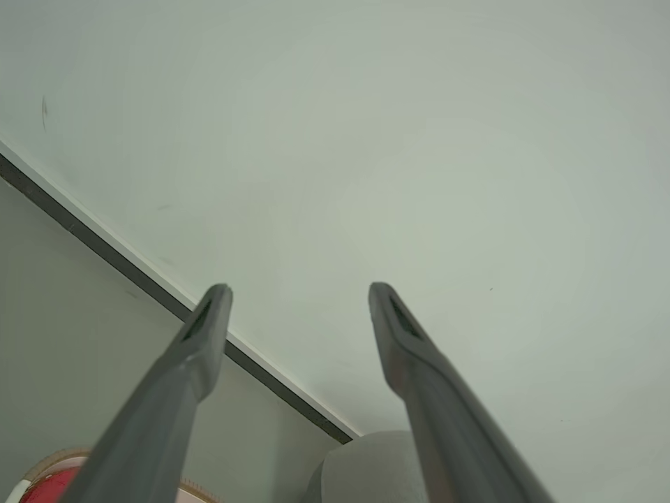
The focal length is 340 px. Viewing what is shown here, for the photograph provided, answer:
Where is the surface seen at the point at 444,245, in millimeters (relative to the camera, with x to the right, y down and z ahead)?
(227, -11, 745)

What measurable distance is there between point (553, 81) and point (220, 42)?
1.849 ft

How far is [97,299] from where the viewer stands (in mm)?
618

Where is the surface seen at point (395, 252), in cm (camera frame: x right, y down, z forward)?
(12.6, 0.3, 74.3)

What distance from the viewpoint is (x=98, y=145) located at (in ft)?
1.944

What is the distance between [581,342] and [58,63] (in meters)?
1.266

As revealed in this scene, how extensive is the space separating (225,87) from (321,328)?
0.552 m

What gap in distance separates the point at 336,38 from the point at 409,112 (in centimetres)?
17.3

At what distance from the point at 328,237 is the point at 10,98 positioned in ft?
2.133

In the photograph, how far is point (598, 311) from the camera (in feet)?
2.781

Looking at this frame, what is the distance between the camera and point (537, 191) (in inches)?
27.90

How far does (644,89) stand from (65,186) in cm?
108.4

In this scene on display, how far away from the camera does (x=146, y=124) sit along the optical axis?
58.8 cm

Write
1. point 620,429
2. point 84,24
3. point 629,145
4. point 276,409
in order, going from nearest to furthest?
point 84,24
point 629,145
point 276,409
point 620,429

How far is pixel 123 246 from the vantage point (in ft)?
2.215

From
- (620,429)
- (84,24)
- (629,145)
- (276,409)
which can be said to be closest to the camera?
(84,24)

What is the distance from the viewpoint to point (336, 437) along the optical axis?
0.987m

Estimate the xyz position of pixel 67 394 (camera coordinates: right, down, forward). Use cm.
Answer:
(-41.9, 22.5, 46.9)

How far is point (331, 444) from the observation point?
968mm

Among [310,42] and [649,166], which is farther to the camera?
[649,166]

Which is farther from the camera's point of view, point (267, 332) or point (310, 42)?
point (267, 332)

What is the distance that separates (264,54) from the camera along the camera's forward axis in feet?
1.847

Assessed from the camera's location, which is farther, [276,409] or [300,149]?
[276,409]
